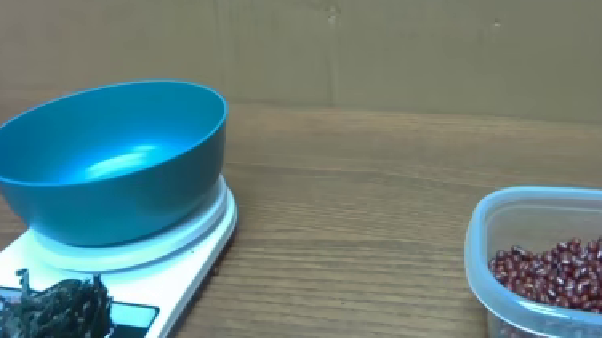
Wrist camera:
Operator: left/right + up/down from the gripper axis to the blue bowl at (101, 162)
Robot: 224 millimeters to the left; 147 millimeters down
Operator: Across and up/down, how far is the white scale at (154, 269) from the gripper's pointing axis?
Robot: 142 millimeters to the left; 168 millimeters down
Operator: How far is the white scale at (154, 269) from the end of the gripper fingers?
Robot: 299 millimeters
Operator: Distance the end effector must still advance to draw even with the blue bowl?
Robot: 312 millimeters
